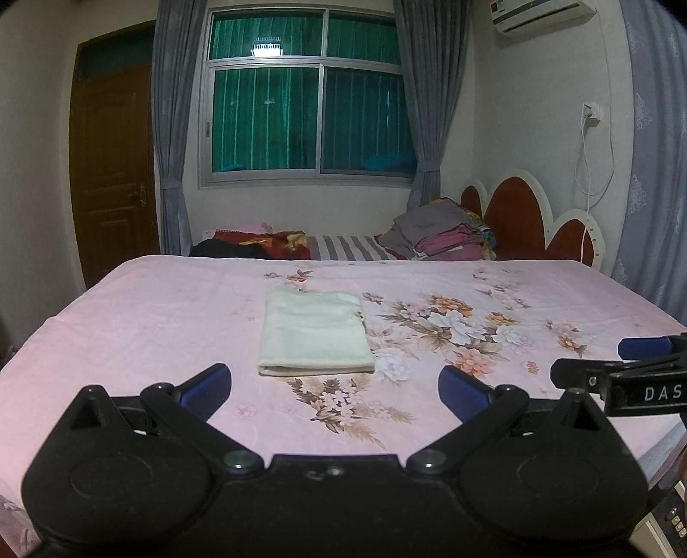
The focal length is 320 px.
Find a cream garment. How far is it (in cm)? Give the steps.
Location: (314, 332)
Edges: (262, 330), (365, 330)
Span in the image = 365 - 262 = 103 px
True span ≈ 16.4 cm
Distance = focal length * true span / span in the image = 320 * 16.4 / 103 = 51.0 cm
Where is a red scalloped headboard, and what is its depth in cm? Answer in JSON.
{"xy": [528, 223], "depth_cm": 158.5}
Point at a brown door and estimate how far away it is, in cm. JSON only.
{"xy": [114, 172], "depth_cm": 188.7}
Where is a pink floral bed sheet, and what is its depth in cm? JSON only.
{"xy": [150, 318], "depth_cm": 57.9}
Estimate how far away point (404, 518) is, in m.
0.04
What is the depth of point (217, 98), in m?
1.93
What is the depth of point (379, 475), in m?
0.06
